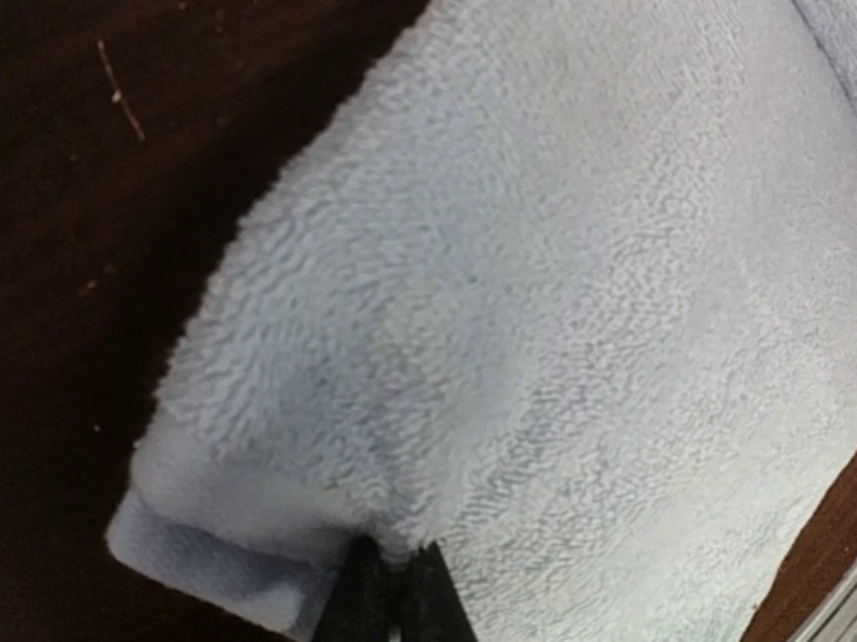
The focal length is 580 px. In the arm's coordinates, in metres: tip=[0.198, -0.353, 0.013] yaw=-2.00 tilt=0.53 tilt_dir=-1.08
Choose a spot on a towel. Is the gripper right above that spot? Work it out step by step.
Towel: pixel (558, 317)
Spot straight below the gripper: (383, 549)
Offset right in the image ≈ 0.025 m
Offset up in the image ≈ 0.044 m
Image right, in the arm's axes = (cos(yaw), sin(yaw)) = (cos(-2.00), sin(-2.00)) = (-0.416, -0.909)
Image up, in the arm's axes = (-sin(yaw), cos(yaw)) = (0.909, -0.416)
Move = offset right × image right + offset up × image up = 0.025 × (-0.416, -0.909) + 0.044 × (0.909, -0.416) = (0.030, -0.041) m
New position = tip + move = (0.198, -0.353) + (0.030, -0.041) = (0.228, -0.394) m
Distance to move = √(0.030² + (-0.041)²) = 0.051 m
Lined up (within 0.02 m)? 0.051 ≥ 0.02, so no
